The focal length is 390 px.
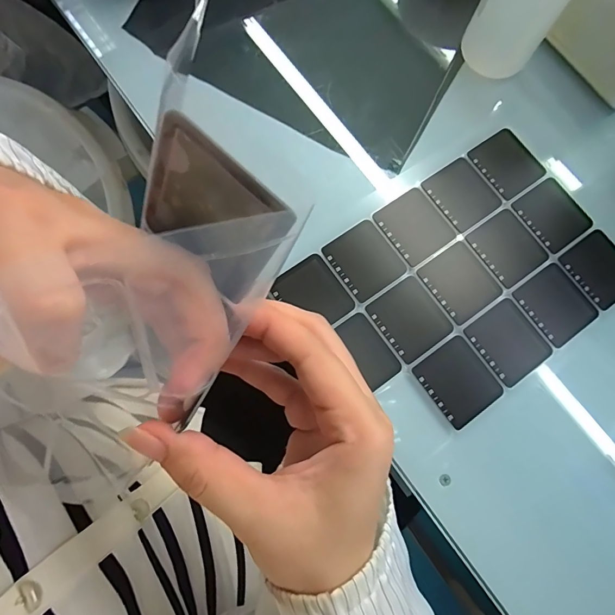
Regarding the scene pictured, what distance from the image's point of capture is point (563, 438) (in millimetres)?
611

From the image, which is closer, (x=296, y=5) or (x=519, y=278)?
(x=519, y=278)

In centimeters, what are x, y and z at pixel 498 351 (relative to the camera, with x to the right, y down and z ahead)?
(14.9, 3.5, 30.6)

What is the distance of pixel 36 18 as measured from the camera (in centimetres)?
71.8

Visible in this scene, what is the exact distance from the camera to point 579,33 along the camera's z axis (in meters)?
0.331

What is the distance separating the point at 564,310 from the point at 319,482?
26.9cm

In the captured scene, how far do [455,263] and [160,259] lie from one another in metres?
0.251

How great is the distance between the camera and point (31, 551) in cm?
21.4

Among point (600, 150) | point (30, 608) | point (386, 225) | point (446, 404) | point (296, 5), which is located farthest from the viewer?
point (296, 5)

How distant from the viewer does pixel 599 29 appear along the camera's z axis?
32.4 cm

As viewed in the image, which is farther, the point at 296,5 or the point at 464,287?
the point at 296,5

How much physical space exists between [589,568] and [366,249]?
0.513m

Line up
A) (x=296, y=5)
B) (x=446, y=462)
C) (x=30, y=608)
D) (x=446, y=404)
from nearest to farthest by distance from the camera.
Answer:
(x=30, y=608) < (x=446, y=404) < (x=296, y=5) < (x=446, y=462)

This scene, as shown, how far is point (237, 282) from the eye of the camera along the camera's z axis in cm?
14.6

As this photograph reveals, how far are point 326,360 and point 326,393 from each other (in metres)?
0.013

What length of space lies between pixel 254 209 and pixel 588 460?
2.192ft

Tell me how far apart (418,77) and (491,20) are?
0.687 ft

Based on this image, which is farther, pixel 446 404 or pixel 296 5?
pixel 296 5

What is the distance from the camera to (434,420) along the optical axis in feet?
0.955

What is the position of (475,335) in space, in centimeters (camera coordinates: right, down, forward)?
(13.2, 2.2, 30.8)

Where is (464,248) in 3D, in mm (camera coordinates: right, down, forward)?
(130, -49, 324)

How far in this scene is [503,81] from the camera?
1.193 feet

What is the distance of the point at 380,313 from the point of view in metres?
0.307
